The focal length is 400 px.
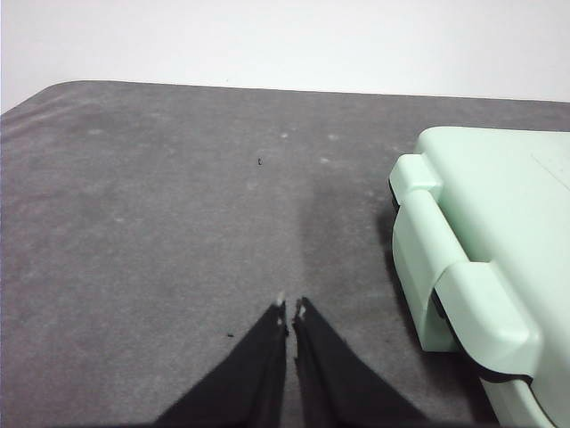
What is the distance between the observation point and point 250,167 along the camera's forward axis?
1.452ft

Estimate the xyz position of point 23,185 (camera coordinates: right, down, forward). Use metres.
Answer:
(-0.255, -0.027, 0.387)

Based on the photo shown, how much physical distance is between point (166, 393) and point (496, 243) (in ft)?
0.62

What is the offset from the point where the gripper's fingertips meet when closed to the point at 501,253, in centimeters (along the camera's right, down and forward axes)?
(10.2, -1.0, 7.7)

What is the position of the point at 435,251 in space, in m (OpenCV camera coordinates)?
(0.078, 0.020, 0.220)

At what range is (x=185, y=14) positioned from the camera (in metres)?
0.62

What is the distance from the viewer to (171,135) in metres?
0.50

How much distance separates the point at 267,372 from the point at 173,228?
278 millimetres

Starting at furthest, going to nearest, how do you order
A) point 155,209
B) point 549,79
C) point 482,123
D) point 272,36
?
point 549,79, point 272,36, point 482,123, point 155,209

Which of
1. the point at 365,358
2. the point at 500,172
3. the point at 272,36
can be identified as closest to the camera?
the point at 365,358

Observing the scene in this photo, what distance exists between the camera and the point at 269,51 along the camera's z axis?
2.140 feet

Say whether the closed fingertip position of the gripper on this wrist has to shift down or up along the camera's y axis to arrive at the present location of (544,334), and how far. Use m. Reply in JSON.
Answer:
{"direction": "down", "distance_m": 0.018}

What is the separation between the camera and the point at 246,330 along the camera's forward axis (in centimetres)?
25.7

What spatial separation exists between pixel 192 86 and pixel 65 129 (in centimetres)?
23.7

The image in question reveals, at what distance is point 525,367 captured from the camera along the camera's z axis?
166 mm

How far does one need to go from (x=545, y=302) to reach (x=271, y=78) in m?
0.59

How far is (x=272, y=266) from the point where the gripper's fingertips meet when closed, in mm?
187

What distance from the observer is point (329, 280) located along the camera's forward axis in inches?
11.80

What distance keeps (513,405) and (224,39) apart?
0.62 meters

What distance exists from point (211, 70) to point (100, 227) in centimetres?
41.0

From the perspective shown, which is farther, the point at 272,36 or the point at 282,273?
the point at 272,36

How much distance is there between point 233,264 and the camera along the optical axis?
309 millimetres

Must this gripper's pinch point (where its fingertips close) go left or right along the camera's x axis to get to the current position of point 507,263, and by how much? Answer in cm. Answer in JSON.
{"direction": "right", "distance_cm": 10.2}

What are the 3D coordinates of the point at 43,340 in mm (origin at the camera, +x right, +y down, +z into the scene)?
(-149, 76, 244)

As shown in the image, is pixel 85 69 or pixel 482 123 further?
pixel 85 69

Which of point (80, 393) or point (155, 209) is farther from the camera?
point (155, 209)

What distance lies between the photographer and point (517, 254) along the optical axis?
0.642 feet
